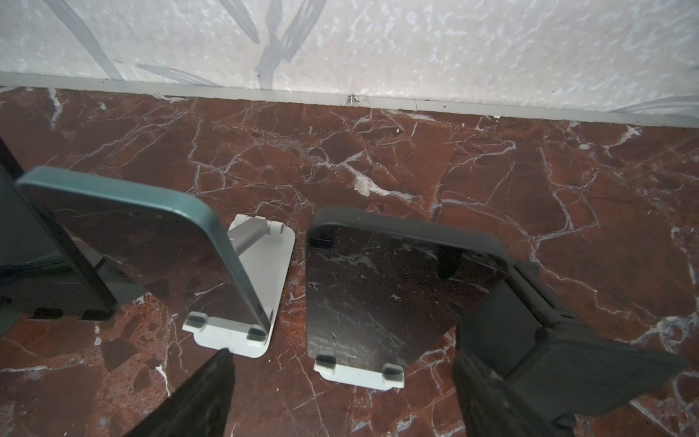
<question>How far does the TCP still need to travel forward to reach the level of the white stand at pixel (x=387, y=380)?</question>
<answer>5.0 centimeters from the fingertips.</answer>
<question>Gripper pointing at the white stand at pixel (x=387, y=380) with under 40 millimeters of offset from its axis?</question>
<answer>No.</answer>
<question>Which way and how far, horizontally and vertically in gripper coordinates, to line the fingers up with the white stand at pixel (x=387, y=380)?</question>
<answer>You'd move 3.2 centimeters to the right and 9.0 centimeters down.</answer>
